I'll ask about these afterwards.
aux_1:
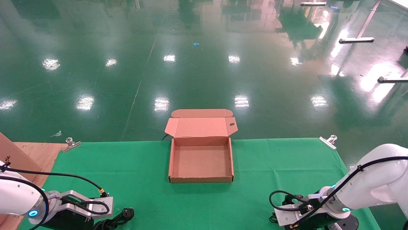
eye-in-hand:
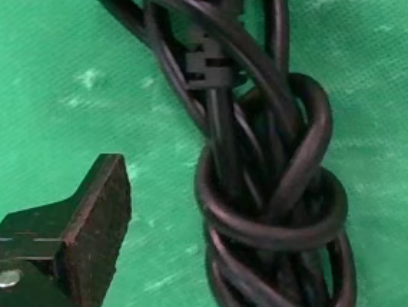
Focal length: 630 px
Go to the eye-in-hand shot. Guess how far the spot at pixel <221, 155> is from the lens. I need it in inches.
It's 6.2 inches away.

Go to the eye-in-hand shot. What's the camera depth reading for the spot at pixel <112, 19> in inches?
The camera is 7.1 inches from the spot at pixel <112, 19>.

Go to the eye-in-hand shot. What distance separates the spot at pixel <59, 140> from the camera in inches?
7.5 inches.

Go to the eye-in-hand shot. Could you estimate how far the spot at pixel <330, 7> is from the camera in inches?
Around 6.7 inches.

